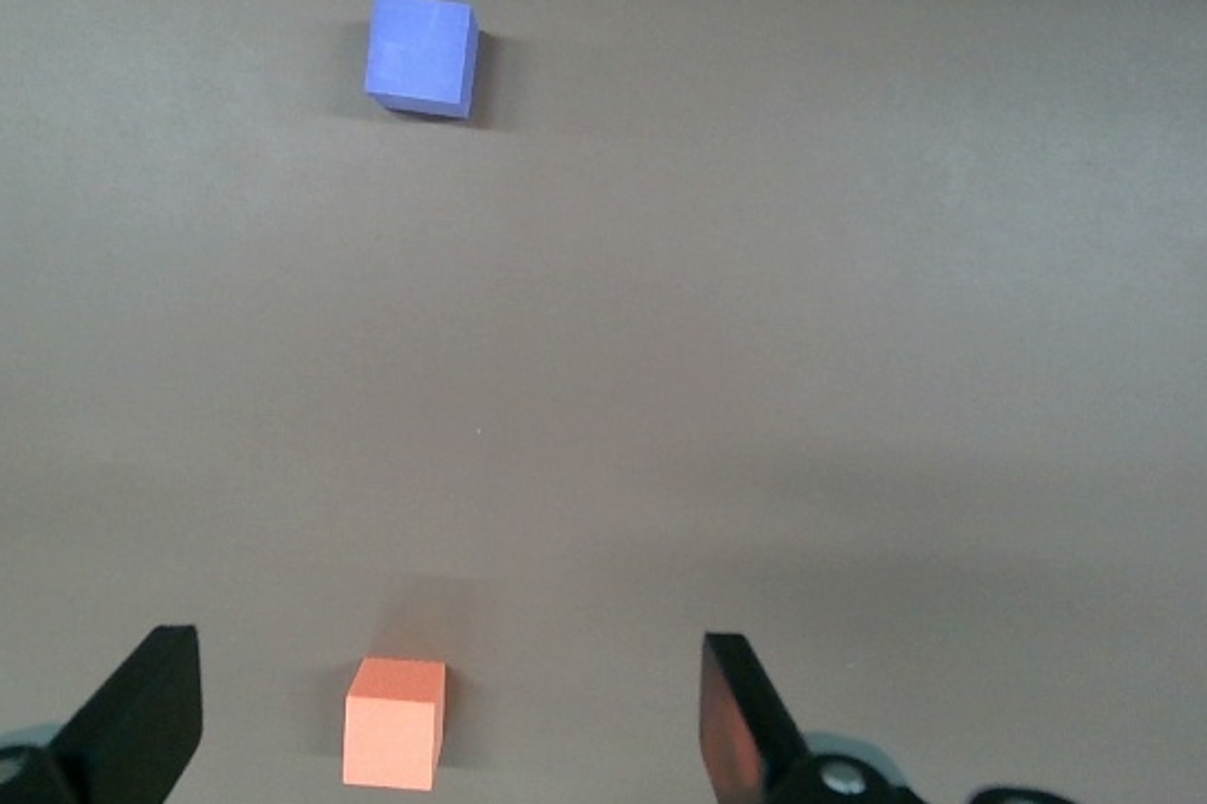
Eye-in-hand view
(1) Could you tell me whether the orange block at (393, 730) would fit into a gap 4 cm wide?
Solution: no
(2) How far does the orange block at (393, 730) lie from the point of view of this shot in centimetres? No need to be exact.
Solution: about 57 cm
(3) If I'm looking through this camera, how far away is the blue block at (423, 49) in centimetres? No need to be exact.
Solution: about 51 cm
